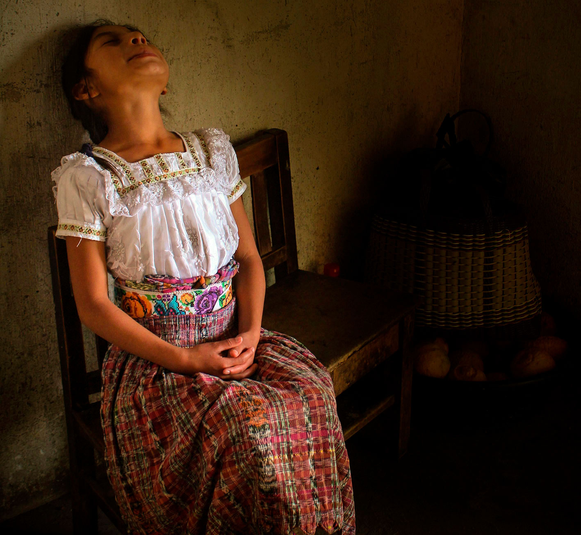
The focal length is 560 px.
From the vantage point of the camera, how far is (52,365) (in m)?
1.61

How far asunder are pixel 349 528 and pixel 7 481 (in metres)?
0.99

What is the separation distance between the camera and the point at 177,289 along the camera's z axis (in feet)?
4.33

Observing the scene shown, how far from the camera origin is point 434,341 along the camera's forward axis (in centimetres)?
215

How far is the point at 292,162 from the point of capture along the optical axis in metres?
2.07

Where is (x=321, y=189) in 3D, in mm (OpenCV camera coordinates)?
(122, -305, 2215)

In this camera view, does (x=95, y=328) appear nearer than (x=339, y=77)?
Yes

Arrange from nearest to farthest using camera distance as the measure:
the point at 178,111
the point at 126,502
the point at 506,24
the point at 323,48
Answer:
the point at 126,502
the point at 178,111
the point at 323,48
the point at 506,24

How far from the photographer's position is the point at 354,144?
2309 millimetres

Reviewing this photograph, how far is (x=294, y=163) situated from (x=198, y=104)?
0.48m

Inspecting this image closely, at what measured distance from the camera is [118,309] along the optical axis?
1261mm

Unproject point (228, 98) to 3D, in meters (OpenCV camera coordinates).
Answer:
(-0.20, -0.54, 1.80)

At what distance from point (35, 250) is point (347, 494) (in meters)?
1.00

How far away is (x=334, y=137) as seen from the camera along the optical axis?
7.24 ft

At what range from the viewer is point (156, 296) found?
1.31m

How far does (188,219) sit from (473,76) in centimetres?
191

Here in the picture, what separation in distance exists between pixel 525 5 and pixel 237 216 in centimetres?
172

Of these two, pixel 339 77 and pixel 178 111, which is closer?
pixel 178 111

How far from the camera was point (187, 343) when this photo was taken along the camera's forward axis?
4.38 ft

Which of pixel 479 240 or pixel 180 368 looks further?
pixel 479 240

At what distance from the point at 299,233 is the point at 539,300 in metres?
1.01

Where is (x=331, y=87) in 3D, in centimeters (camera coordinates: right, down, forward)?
(16, -68, 214)

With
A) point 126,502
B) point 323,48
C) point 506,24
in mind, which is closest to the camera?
point 126,502
